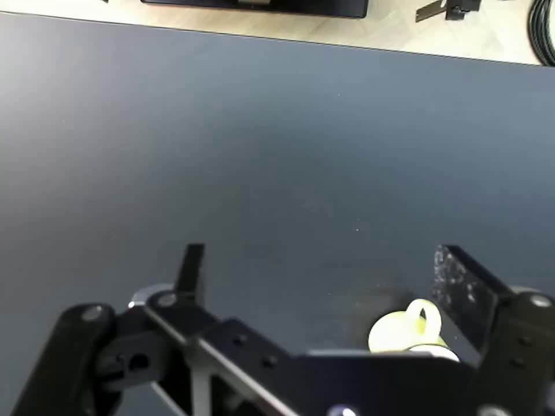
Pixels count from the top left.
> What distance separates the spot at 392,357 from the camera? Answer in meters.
Approximately 0.10m.
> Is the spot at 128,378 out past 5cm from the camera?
Yep
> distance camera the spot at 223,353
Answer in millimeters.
I'd estimate 86mm.
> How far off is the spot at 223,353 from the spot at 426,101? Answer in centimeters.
Somewhere around 48cm.
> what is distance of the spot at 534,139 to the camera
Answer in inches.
Maybe 21in.
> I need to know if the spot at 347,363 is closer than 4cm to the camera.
Nope
